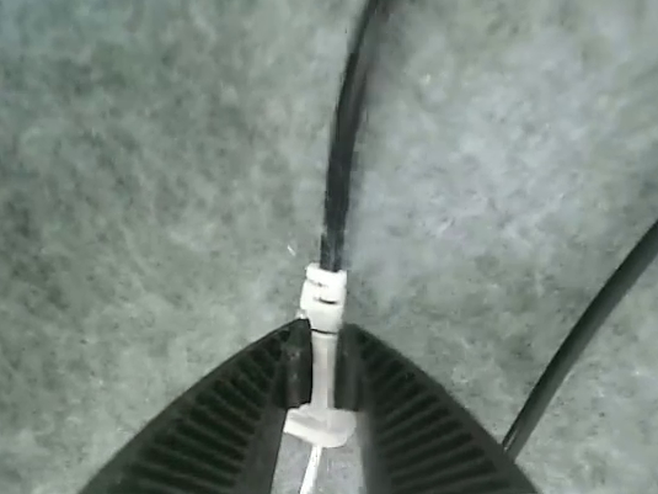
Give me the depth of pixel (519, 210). 4.7 inches
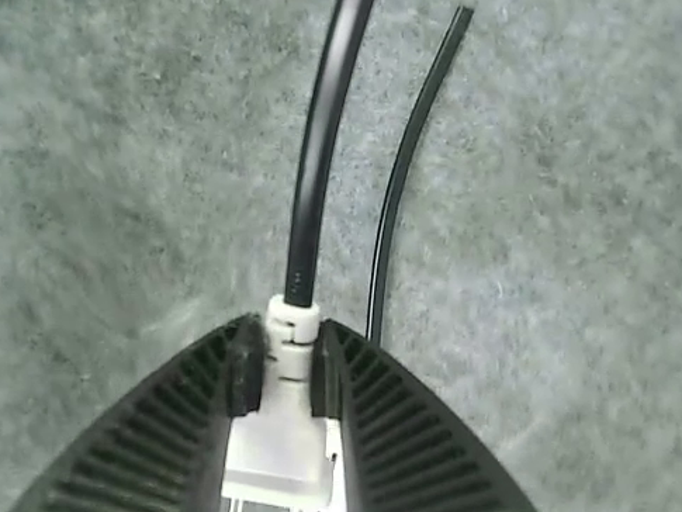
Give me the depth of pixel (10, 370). 9.1 inches
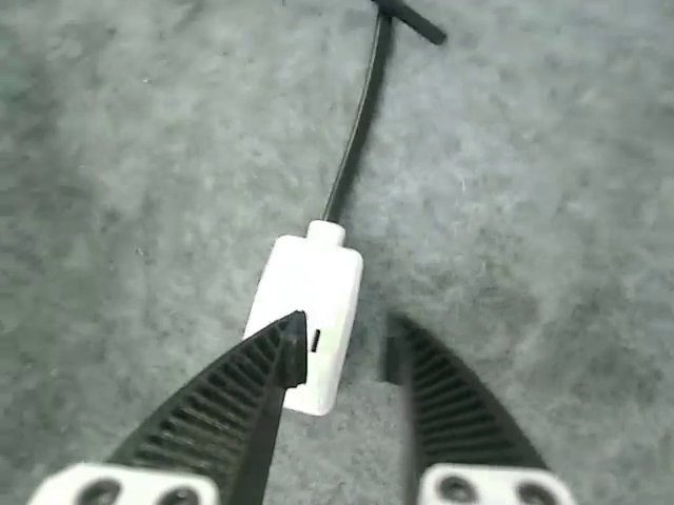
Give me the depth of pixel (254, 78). 6.4 inches
